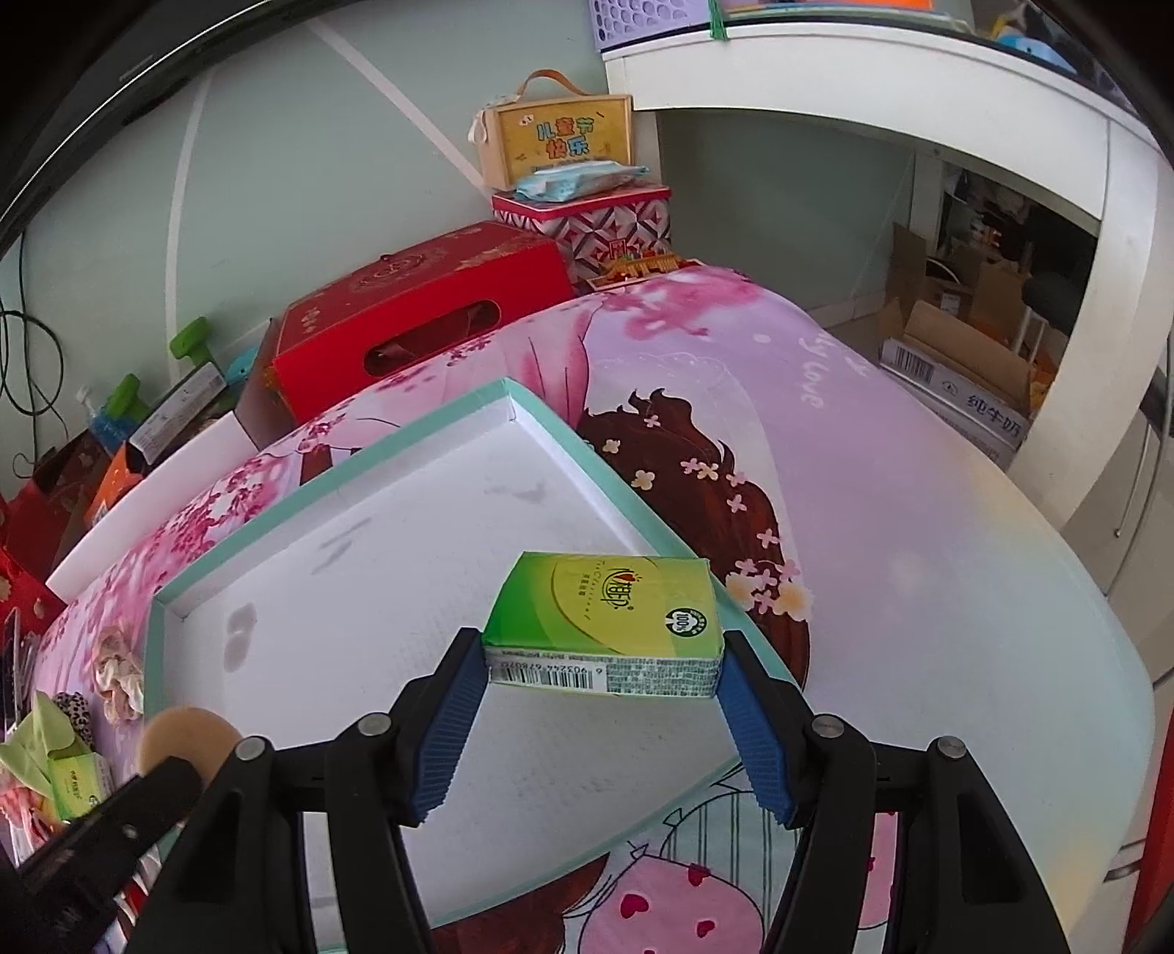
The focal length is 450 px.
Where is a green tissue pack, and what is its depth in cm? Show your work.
Position in the image: (608, 616)
Opposite edges: (487, 621), (722, 629)
Apparent size = √((722 − 487)² + (629 − 621)²) = 235 px
Physical size ≈ 6.1 cm
Distance from the camera = focal length × physical size ÷ apparent size = 450 × 6.1 ÷ 235 = 11.7 cm
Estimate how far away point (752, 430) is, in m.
0.24
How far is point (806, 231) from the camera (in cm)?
89.7
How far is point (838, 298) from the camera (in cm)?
111.3
